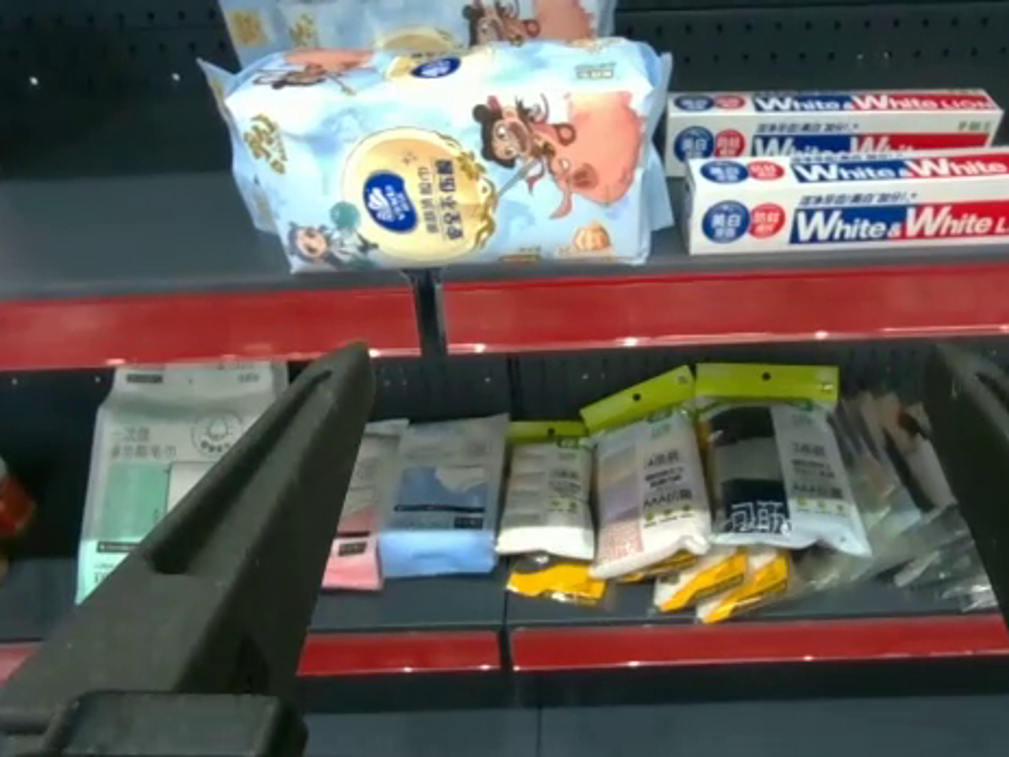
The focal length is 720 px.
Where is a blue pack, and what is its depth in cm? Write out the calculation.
Location: (470, 155)
Edges: (446, 54), (451, 261)
Size in pixels = √((451 - 446)² + (261 - 54)²) = 207 px
True size ≈ 10.4 cm
Depth = focal length × true size / size in pixels = 720 × 10.4 / 207 = 36.2 cm
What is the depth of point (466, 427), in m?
0.836
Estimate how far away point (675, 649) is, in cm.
71.1
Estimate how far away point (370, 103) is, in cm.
34.7
